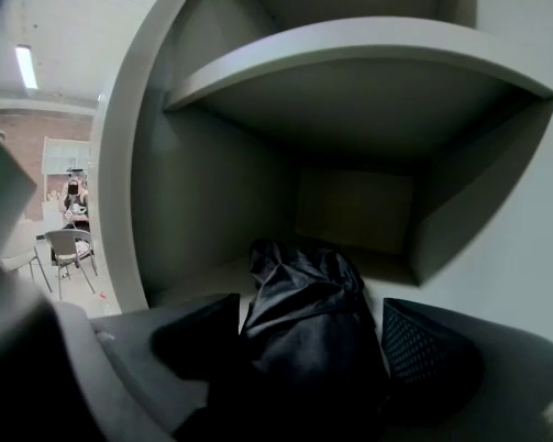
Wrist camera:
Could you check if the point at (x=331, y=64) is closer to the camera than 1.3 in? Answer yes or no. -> no
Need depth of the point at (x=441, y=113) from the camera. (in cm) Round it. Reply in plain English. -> The point at (x=441, y=113) sits 8 cm from the camera.
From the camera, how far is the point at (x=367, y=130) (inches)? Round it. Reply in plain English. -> The camera sees the point at (x=367, y=130) at a depth of 7 in.
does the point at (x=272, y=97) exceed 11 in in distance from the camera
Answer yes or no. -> no
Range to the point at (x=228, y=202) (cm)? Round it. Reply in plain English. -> The point at (x=228, y=202) has a depth from the camera of 25 cm.
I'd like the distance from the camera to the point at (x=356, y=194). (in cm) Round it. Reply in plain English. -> The distance between the lens and the point at (x=356, y=194) is 37 cm.
